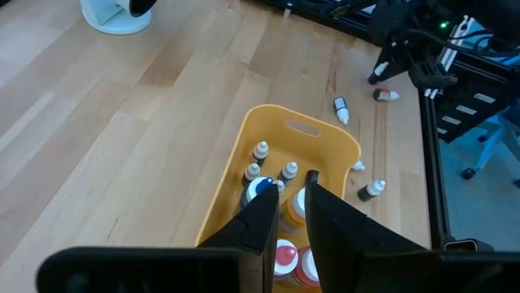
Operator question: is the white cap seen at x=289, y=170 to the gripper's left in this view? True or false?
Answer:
False
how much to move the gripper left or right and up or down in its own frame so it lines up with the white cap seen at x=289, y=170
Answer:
2.3 centimeters right and 8.0 centimeters down
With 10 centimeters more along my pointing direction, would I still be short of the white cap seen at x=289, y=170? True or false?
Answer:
True
